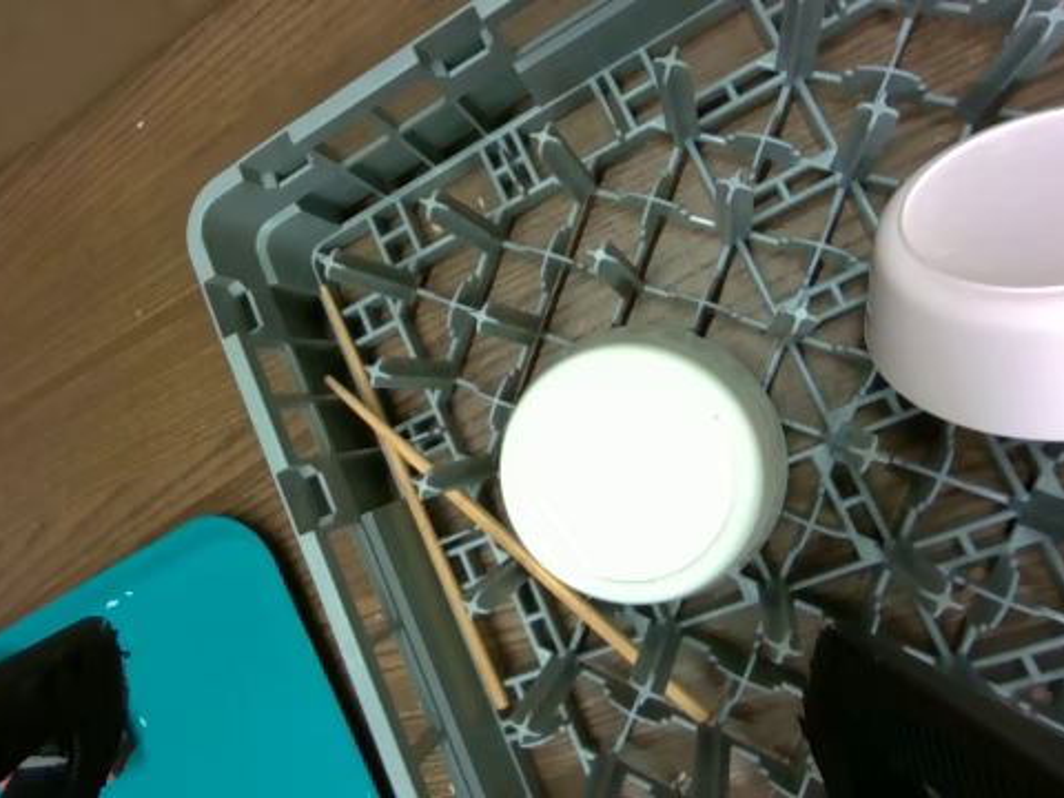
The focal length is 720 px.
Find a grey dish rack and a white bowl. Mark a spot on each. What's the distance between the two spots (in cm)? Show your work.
Grey dish rack: at (610, 162), depth ≈ 35.8 cm
White bowl: at (1025, 280), depth ≈ 20.8 cm
Difference across the image ≈ 12.3 cm
Depth difference = 35.8 − 20.8 = 15.0 cm
Straight-line distance = √(difference across the image² + depth difference²) = √(12.3² + 15.0²) = 19.4 cm
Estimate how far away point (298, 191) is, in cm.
35.0
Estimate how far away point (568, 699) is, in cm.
37.0
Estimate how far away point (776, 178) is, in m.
0.320
